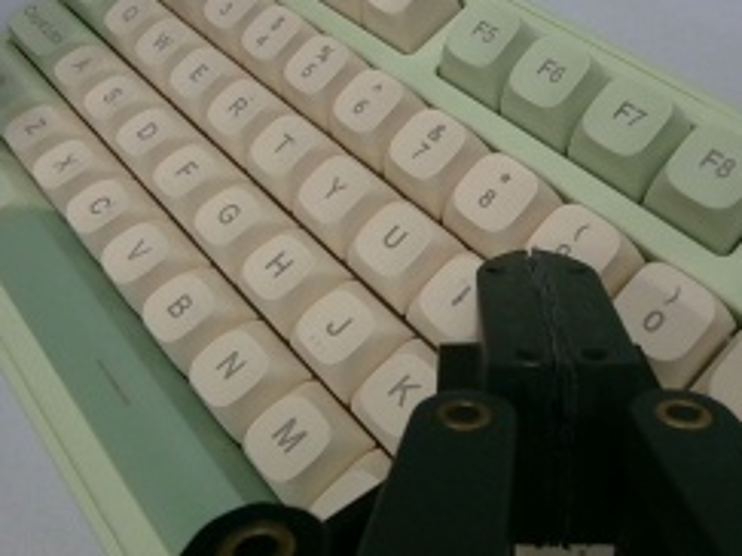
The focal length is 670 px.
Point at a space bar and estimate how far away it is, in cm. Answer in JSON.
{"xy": [184, 468], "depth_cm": 11.6}
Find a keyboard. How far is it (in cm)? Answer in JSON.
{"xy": [270, 123], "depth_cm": 14.9}
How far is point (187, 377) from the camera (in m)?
0.126
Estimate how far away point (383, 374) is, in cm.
11.5
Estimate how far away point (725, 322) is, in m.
0.105
